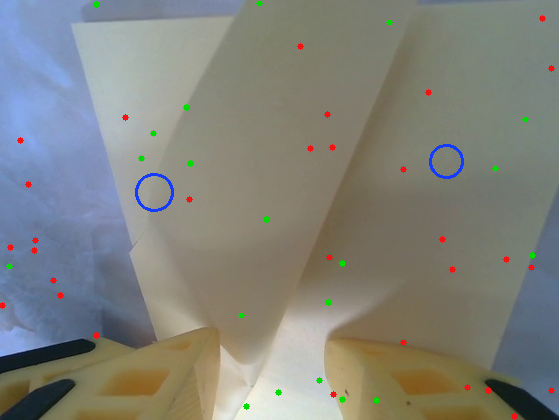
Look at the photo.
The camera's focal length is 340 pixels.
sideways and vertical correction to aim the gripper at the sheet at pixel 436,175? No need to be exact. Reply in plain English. Approximately 26 mm right and 53 mm up.
